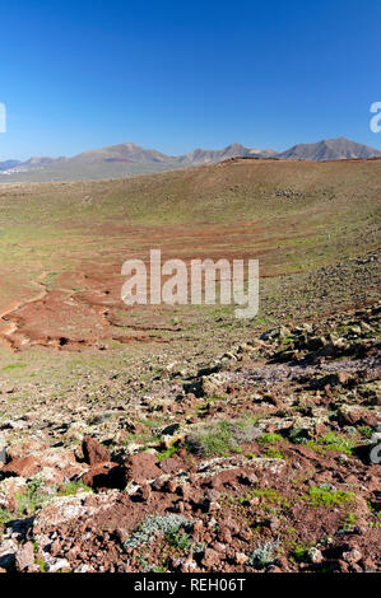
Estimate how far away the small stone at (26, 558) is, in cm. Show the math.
Opposite edges: (27, 542), (27, 571)
Actual size ≈ 36.0 cm
Size in pixels = 571 - 542 = 29 px
Focal length ≈ 360 px
Depth = focal length × actual size / size in pixels = 360 × 36.0 / 29 = 446.9 cm
